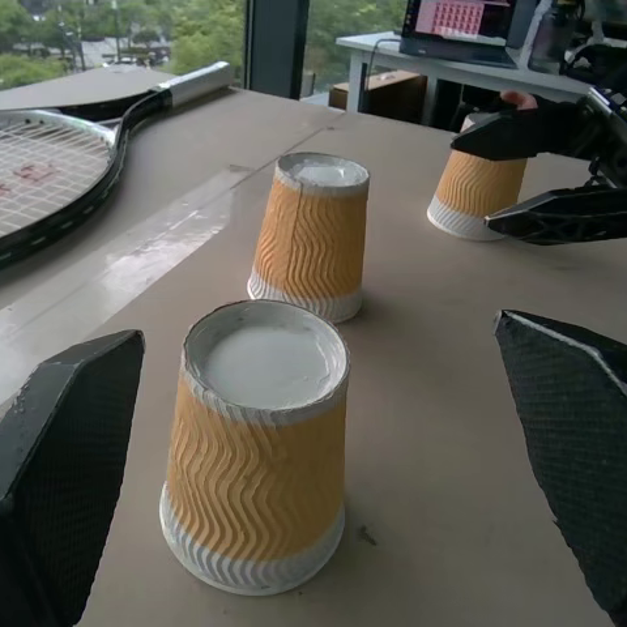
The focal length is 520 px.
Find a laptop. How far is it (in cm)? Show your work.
Location: (464, 32)
Opposite edges: (402, 34), (507, 34)
Apparent size = 507 - 402 = 105 px
Actual size ~ 28.7 cm
Distance from the camera = focal length * actual size / apparent size = 520 * 28.7 / 105 = 142.1 cm
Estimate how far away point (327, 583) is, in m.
0.184
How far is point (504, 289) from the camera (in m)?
0.353
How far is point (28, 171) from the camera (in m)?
0.427
